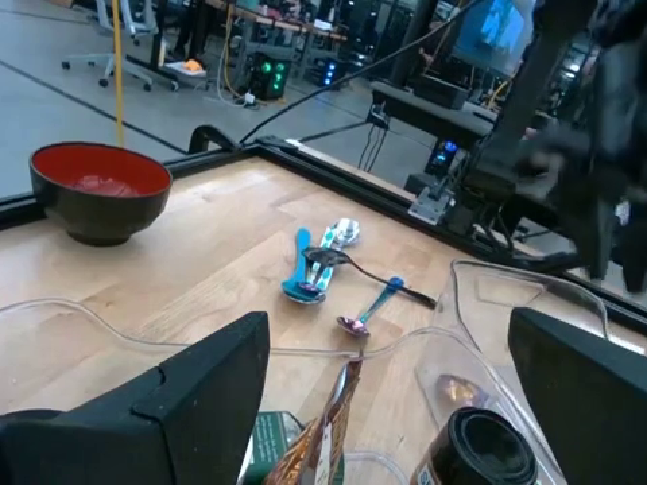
[INFO] estimated depth of the surface at 7,271: 35 centimeters
[INFO] estimated depth of the surface at 240,22: 417 centimeters
[INFO] estimated depth of the surface at 522,443: 20 centimeters
[INFO] estimated depth of the surface at 415,200: 75 centimeters
[INFO] estimated depth of the surface at 591,396: 7 centimeters
[INFO] estimated depth of the surface at 6,160: 213 centimeters
